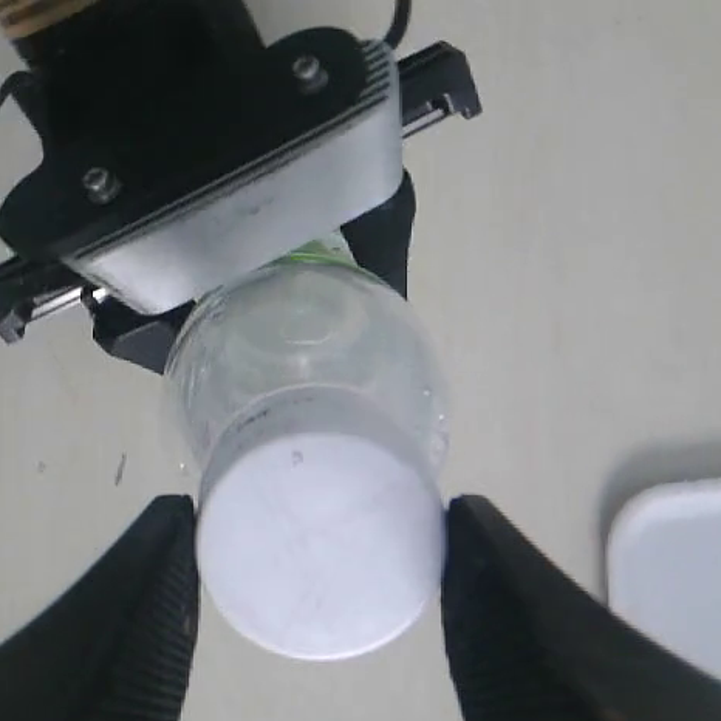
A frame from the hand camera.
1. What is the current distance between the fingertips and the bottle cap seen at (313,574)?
Close to 0.028 m.
